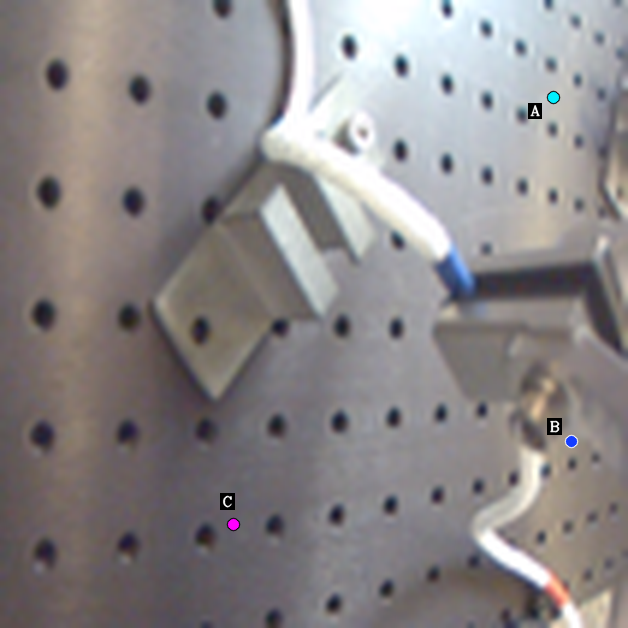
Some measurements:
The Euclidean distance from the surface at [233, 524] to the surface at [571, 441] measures 18.8 cm.
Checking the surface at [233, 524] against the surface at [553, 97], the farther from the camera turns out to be the surface at [553, 97].
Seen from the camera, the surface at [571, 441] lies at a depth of 29.4 cm.
